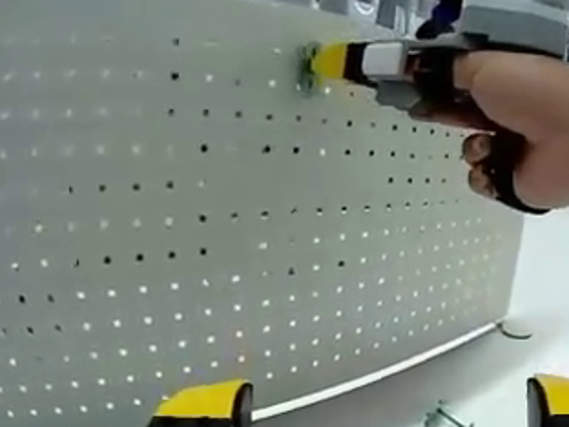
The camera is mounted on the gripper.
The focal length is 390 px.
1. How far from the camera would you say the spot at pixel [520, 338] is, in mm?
Approximately 463 mm.
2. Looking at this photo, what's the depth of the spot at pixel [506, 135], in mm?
I'd estimate 203 mm.
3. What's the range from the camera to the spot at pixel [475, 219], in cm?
It's 43.3 cm away.
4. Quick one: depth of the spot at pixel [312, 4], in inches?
Looks like 90.3 in.
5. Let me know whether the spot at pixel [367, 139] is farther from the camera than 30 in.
nope
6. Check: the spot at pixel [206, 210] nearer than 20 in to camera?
yep
